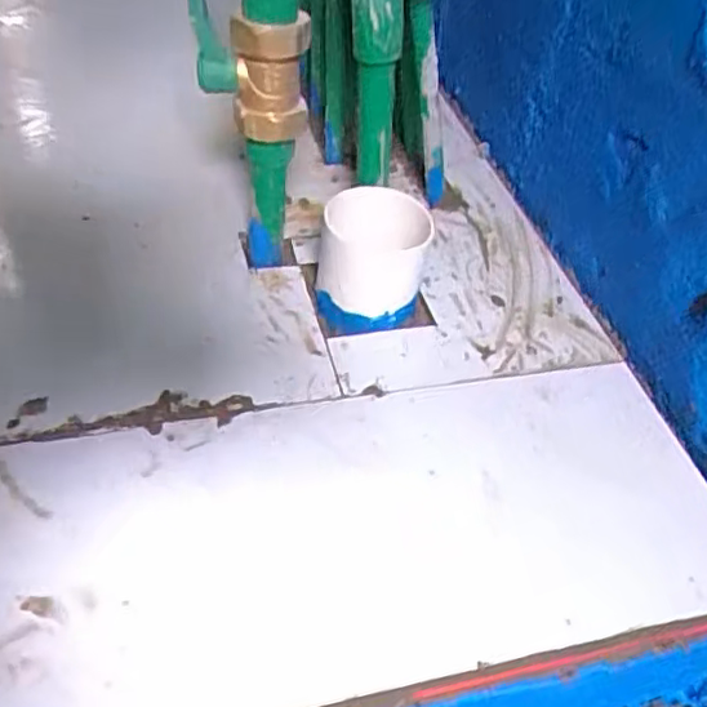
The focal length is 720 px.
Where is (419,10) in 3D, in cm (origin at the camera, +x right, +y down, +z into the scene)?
(4.6, -24.0, 50.6)

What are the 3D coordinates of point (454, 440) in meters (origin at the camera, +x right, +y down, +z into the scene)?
(0.063, 0.054, 0.452)

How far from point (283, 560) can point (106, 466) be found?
11.6 cm

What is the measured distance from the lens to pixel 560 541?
409mm

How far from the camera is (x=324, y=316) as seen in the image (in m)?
0.518

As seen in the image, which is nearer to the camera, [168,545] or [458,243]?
[168,545]

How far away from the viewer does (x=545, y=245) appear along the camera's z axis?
601 millimetres

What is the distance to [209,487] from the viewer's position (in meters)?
0.416

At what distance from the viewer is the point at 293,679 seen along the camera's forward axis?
34.5cm

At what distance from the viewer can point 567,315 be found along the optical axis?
0.538m

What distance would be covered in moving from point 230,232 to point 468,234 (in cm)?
19.6

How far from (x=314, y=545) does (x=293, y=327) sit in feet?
0.543

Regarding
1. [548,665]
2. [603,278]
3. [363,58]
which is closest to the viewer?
[548,665]

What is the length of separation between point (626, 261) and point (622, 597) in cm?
24.1

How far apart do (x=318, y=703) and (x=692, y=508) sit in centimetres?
24.8

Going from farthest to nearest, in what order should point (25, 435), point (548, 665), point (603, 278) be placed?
point (603, 278) > point (25, 435) > point (548, 665)

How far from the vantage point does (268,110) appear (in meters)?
0.462

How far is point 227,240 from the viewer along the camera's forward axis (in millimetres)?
561

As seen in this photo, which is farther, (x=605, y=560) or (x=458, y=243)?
(x=458, y=243)

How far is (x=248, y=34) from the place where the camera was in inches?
17.00

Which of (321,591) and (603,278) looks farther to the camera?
(603,278)

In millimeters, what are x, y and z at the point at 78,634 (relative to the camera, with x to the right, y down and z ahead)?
(-133, 136, 350)

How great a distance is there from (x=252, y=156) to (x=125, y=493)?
0.774 ft
